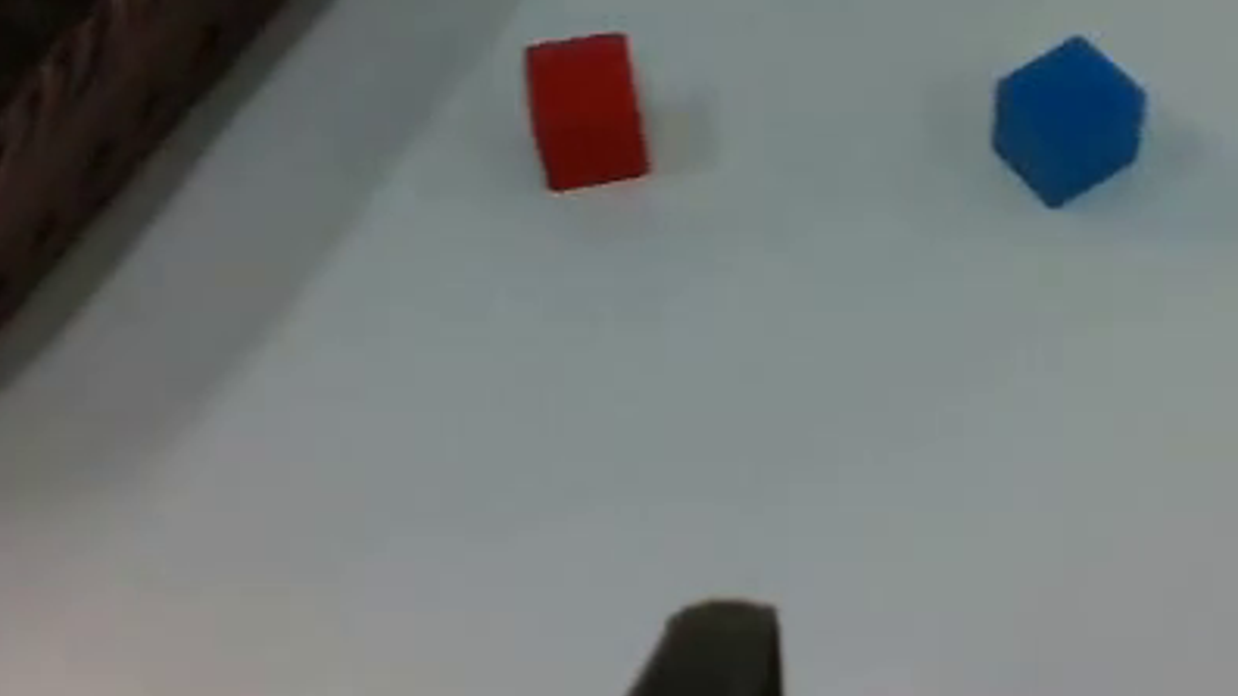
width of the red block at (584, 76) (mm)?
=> 28mm
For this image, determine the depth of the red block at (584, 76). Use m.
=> 0.502m
